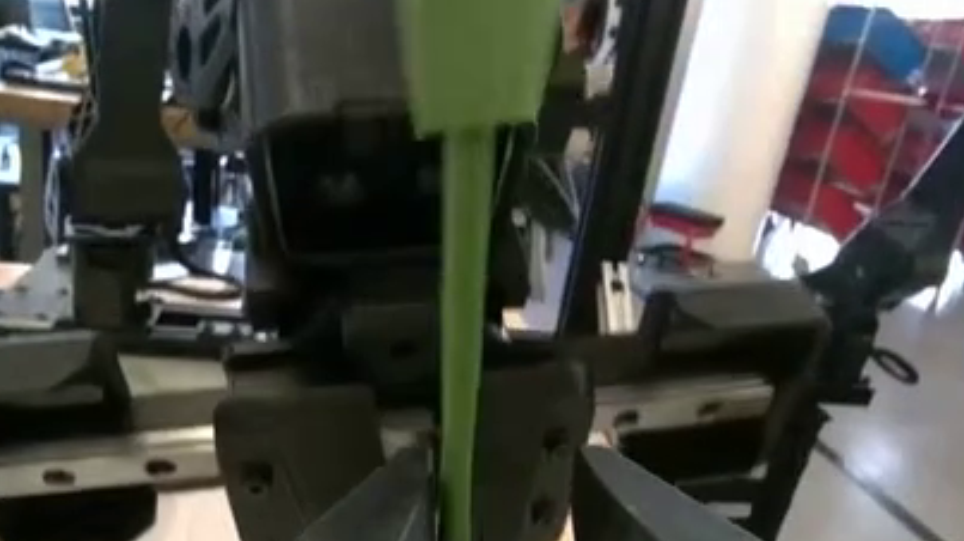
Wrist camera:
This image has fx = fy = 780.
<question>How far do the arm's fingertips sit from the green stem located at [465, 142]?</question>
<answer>Around 4.8 cm to the green stem located at [465, 142].</answer>
